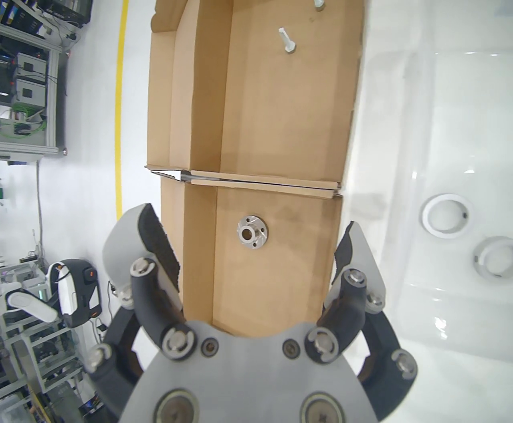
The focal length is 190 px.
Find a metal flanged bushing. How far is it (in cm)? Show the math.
Pixel: (251, 229)
Edges: (252, 215), (252, 248)
Size in the image = 248 - 215 = 33 px
True size ≈ 5.5 cm
Distance from the camera = focal length * true size / size in the image = 190 * 5.5 / 33 = 31.7 cm
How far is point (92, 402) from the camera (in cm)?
218.4
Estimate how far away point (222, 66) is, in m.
0.30
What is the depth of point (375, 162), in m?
0.23
